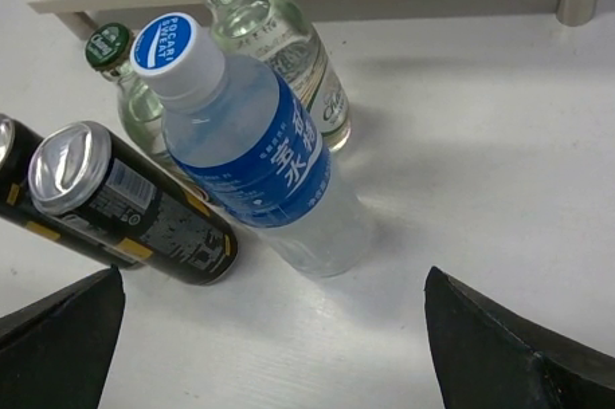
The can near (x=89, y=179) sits 15.7cm from the gripper's fingertips.
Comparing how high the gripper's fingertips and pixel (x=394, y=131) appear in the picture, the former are lower.
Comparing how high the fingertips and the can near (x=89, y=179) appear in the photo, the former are lower.
